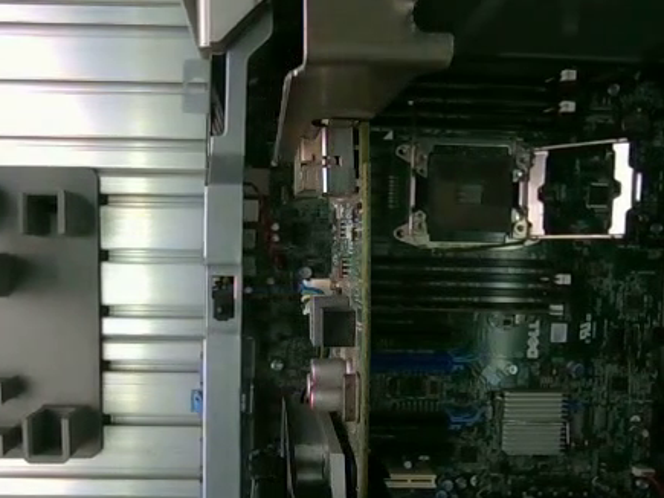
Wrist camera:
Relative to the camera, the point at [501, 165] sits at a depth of 42.7 cm.
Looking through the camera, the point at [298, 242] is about 41.4 cm away.
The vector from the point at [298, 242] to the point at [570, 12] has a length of 20.9 cm.
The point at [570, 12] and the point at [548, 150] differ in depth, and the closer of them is the point at [570, 12].
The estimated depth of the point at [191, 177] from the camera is 42.4 cm.
